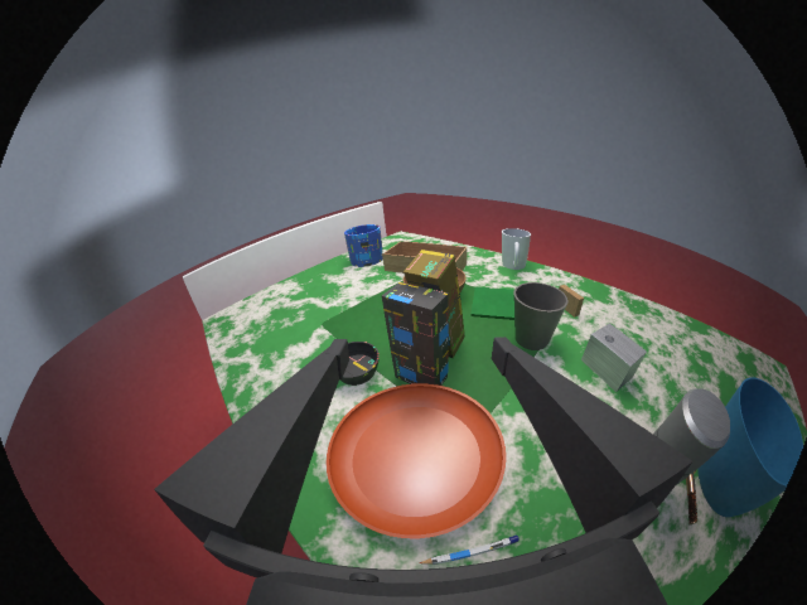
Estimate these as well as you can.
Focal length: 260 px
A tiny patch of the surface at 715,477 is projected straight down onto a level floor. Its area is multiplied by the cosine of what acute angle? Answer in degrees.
approximately 80 degrees
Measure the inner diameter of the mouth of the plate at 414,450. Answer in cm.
approximately 17.8 cm
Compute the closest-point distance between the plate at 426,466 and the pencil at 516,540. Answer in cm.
approximately 2.4 cm
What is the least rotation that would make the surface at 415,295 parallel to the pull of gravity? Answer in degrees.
approximately 90 degrees
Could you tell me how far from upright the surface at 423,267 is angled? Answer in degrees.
approximately 74 degrees
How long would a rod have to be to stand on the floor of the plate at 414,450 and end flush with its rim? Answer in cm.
approximately 1.6 cm
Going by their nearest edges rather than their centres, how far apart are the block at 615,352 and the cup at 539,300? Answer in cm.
approximately 5.2 cm
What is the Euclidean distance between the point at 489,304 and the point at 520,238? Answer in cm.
approximately 20.2 cm
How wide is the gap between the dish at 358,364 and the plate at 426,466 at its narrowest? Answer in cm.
approximately 3.3 cm
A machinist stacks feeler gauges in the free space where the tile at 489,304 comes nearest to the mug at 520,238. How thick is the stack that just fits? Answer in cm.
approximately 8.0 cm
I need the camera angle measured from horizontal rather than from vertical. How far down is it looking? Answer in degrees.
approximately 31 degrees
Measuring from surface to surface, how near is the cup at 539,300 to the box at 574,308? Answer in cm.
approximately 8.1 cm
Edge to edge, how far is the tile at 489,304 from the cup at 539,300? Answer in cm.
approximately 1.7 cm
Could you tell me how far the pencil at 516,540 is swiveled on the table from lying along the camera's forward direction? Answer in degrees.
approximately 86 degrees
